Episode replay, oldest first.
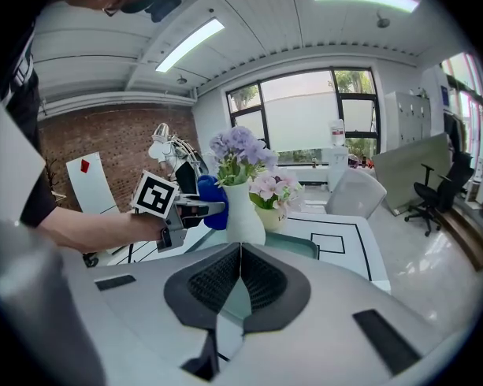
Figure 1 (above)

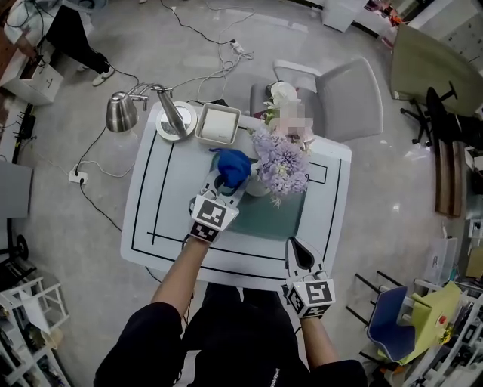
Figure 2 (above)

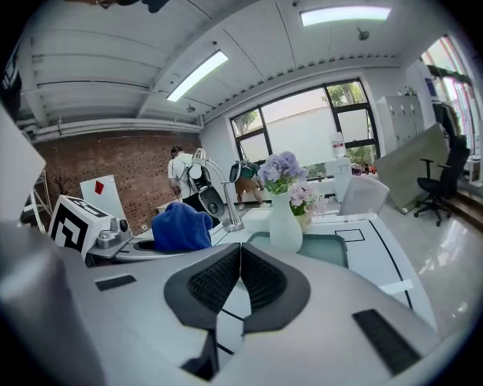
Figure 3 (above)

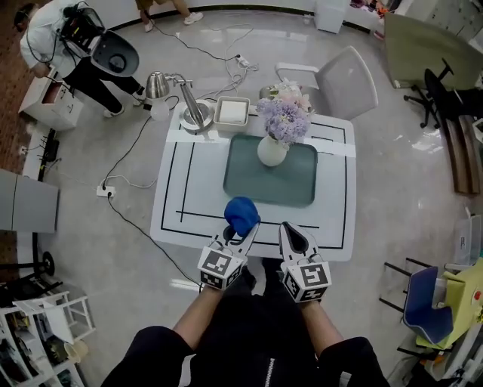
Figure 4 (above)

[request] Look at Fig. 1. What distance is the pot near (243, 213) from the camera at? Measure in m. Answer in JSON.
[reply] {"estimate_m": 0.27}
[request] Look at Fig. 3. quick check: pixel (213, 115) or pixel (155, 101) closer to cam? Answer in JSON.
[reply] {"estimate": "pixel (155, 101)"}
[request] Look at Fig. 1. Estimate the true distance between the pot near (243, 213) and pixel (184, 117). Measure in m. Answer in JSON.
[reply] {"estimate_m": 3.81}
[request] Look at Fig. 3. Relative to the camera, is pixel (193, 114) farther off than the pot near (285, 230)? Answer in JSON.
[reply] {"estimate": true}
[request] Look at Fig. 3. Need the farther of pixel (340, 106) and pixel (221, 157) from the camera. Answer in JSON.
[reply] {"estimate": "pixel (221, 157)"}
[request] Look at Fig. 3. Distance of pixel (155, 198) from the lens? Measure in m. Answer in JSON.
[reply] {"estimate_m": 2.46}
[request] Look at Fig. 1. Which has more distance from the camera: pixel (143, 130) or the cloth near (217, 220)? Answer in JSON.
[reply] {"estimate": "pixel (143, 130)"}
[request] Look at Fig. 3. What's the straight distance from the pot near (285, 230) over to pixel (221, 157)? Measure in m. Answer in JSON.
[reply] {"estimate_m": 3.43}
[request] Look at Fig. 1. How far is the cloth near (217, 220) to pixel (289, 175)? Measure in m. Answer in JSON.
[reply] {"estimate_m": 0.25}
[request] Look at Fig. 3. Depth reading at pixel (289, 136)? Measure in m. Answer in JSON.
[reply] {"estimate_m": 2.62}
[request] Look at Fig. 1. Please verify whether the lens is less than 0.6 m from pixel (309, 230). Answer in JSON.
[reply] {"estimate": true}
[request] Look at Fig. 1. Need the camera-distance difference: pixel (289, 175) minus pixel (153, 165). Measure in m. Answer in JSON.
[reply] {"estimate_m": -2.09}
